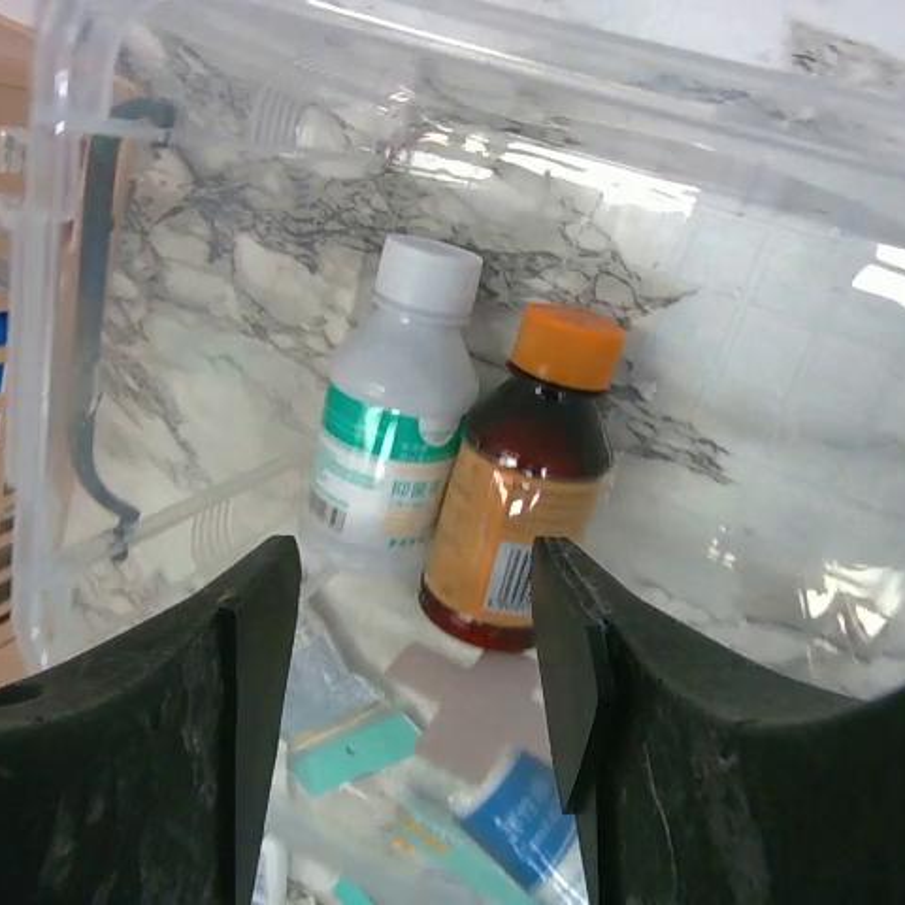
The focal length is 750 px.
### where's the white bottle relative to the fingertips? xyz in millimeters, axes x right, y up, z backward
(-11, 32, -60)

